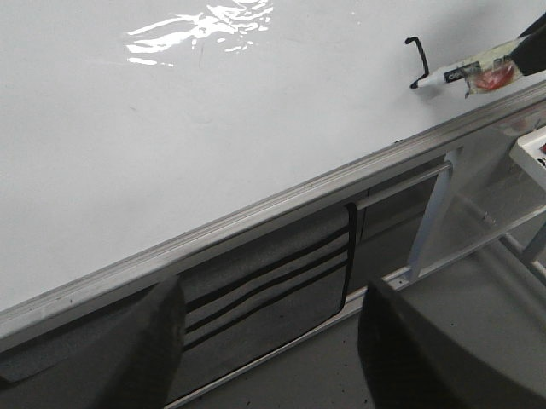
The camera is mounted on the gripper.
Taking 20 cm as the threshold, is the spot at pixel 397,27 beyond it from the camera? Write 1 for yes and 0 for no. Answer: 1
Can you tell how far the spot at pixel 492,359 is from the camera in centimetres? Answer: 104.6
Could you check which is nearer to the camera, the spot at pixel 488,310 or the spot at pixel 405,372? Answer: spot at pixel 405,372
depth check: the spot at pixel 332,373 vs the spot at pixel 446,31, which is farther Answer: spot at pixel 332,373
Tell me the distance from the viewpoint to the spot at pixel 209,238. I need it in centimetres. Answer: 33.8
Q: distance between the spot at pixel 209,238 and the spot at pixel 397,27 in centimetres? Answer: 23.2
